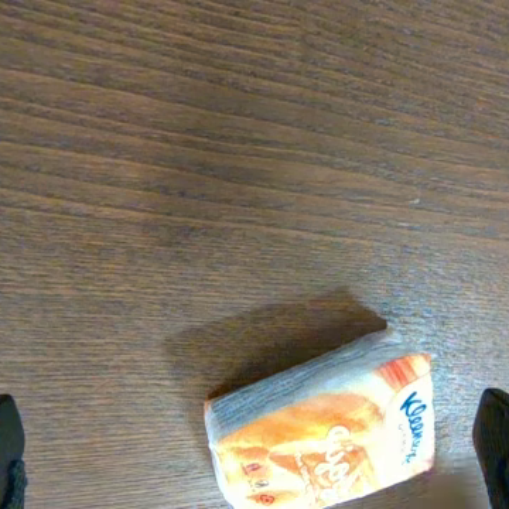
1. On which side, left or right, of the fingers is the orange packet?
right
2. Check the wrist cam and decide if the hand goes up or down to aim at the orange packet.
down
